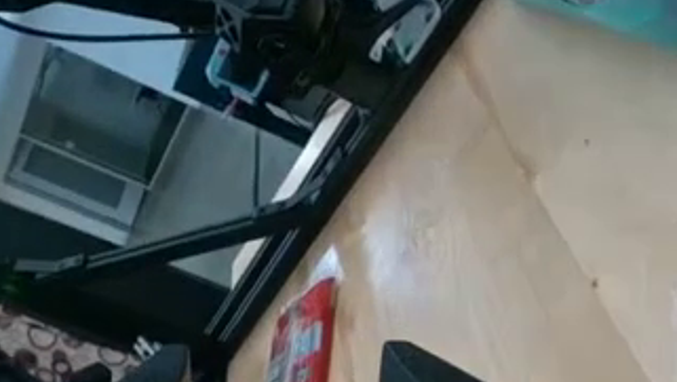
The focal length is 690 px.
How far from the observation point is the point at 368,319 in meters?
0.512

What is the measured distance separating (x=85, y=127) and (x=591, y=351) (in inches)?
189.66

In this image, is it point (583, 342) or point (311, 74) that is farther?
point (311, 74)

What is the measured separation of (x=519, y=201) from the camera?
16.32 inches

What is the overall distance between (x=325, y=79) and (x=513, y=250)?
0.857ft

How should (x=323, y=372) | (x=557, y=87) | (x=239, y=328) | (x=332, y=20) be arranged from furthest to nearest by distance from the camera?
(x=239, y=328)
(x=332, y=20)
(x=323, y=372)
(x=557, y=87)

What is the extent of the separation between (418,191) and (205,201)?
4103 mm

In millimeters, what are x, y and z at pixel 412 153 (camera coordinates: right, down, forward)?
(55, -29, 569)

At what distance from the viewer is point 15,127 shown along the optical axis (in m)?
4.599

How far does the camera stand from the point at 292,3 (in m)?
0.563

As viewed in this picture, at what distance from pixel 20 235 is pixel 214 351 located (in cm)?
265.9

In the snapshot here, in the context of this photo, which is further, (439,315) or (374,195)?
(374,195)

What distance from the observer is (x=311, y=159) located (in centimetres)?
79.0

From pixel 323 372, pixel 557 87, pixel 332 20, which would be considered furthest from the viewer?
pixel 332 20

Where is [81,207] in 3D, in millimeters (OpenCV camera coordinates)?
(-1922, 116, 4868)

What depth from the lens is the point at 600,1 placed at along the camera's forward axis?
0.321m

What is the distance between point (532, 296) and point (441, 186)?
0.148m

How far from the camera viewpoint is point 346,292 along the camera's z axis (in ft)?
1.852

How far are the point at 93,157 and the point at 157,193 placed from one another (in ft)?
1.735

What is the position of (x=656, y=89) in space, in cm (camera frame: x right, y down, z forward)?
(14.8, -4.7, 36.0)

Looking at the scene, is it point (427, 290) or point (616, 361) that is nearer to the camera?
point (616, 361)

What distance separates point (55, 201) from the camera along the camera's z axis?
15.780 ft

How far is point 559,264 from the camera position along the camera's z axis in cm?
36.4
